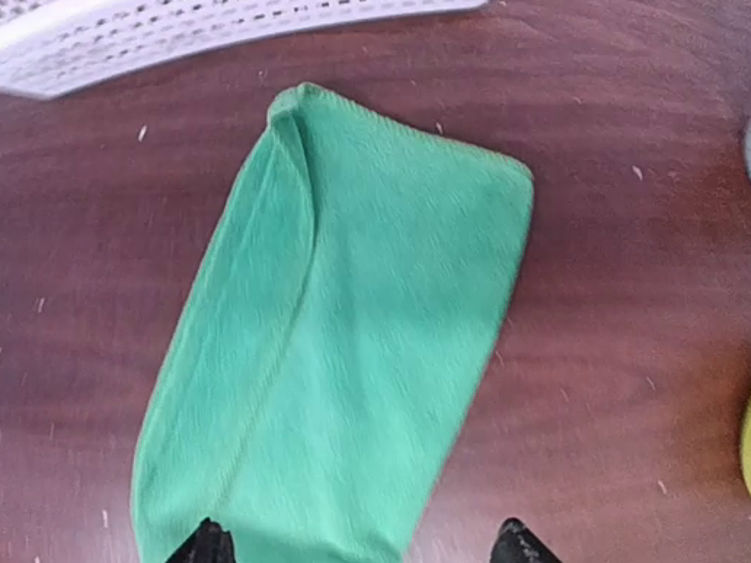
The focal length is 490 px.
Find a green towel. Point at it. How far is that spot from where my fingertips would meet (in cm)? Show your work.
Where the fingertips would meet: at (360, 547), depth ≈ 9.2 cm
Green towel: at (334, 344), depth ≈ 22.3 cm
Forward = object depth - fingertip depth = 22.3 - 9.2 = 13.1 cm
Right of the fingertips ≈ -1.0 cm
Down from the fingertips ≈ -2.7 cm
Distance = sqrt(forward^2 + right^2 + down^2) = sqrt(13.1^2 + (-1.0)^2 + (-2.7)^2) = 13.4 cm
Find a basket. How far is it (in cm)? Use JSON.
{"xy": [22, 16], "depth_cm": 14.7}
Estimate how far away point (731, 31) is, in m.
0.226
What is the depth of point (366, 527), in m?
0.209
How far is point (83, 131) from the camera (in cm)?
25.3
